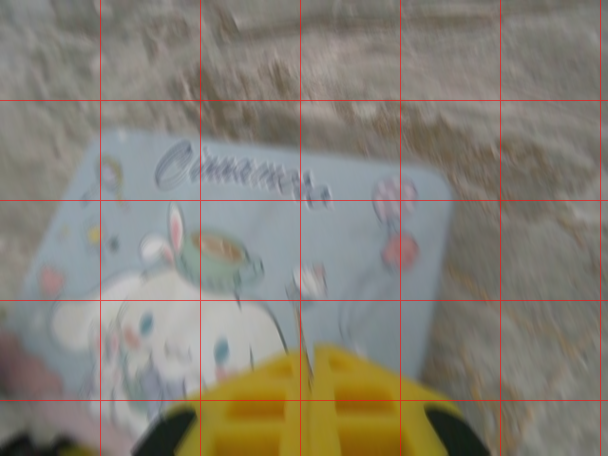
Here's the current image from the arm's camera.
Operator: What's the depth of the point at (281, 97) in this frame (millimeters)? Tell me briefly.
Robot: The point at (281, 97) lies at roughly 258mm from the camera.
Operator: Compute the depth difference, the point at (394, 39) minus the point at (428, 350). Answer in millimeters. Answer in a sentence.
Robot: With the point at (428, 350) set to zero depth, the point at (394, 39) sits at 66mm.
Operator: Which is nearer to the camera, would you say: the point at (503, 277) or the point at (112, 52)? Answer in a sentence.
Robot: Between the point at (503, 277) and the point at (112, 52), the one closer to the camera is the point at (503, 277).
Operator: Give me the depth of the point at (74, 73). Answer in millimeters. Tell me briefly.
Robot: The depth of the point at (74, 73) is 329mm.
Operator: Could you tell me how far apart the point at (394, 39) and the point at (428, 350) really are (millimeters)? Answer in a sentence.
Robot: distance from the point at (394, 39) to the point at (428, 350) is roughly 199mm
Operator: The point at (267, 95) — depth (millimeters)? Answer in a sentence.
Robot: Along the camera's viewing axis, the point at (267, 95) is 262mm out.
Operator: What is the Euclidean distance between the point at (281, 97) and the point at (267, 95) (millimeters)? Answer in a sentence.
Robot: Measured point to point, the point at (281, 97) and the point at (267, 95) are 11mm apart.
